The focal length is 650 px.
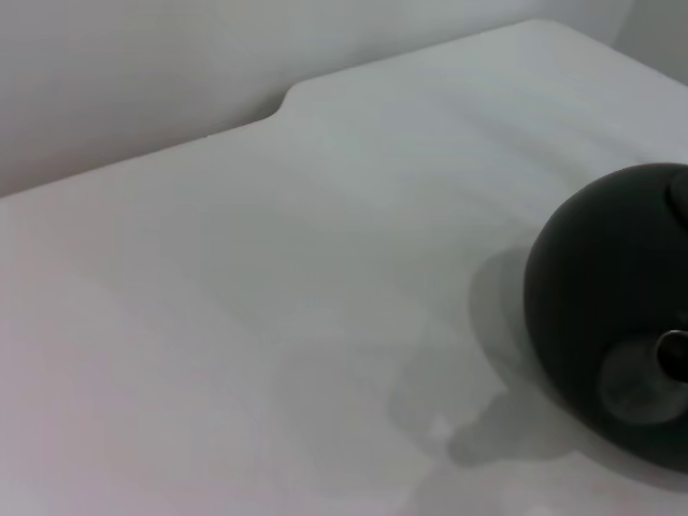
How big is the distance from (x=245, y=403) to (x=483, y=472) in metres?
0.09

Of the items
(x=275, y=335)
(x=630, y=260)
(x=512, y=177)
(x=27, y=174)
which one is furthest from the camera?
(x=512, y=177)

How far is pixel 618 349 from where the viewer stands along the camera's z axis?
0.684 ft

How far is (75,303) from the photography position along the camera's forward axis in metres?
0.27

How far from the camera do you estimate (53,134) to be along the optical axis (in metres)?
0.33

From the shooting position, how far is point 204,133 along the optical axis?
401 millimetres

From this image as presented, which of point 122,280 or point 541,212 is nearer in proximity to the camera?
point 122,280

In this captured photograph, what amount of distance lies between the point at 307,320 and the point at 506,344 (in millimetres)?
87

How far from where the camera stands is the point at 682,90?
22.36 inches

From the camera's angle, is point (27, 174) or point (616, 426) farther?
point (27, 174)

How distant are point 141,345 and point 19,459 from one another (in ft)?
0.19

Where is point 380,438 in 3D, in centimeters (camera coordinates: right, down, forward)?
(1.6, 6.4, 23.7)

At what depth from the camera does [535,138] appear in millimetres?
435

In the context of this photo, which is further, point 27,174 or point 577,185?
point 577,185

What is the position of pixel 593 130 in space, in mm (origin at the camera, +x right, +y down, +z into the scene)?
(180, -91, 462)

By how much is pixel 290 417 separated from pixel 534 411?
0.321 feet

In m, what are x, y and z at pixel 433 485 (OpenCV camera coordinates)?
(0.033, 0.078, 0.227)

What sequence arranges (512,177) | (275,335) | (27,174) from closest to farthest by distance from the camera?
(275,335)
(27,174)
(512,177)

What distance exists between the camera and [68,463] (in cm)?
21.7

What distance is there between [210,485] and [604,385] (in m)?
0.13

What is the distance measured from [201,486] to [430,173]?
22.7cm

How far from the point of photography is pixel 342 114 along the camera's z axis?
1.356 ft

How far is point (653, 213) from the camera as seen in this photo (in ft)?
0.74
